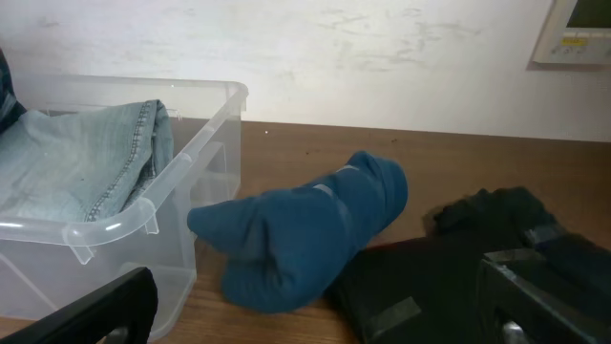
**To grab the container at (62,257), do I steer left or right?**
left

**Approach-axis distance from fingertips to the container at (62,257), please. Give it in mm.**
around 72 mm

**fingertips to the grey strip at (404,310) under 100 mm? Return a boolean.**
false

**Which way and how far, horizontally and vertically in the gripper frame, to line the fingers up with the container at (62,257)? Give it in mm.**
left: 144 mm / down: 52 mm

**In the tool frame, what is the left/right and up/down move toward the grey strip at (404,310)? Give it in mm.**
right: 70 mm / down: 107 mm

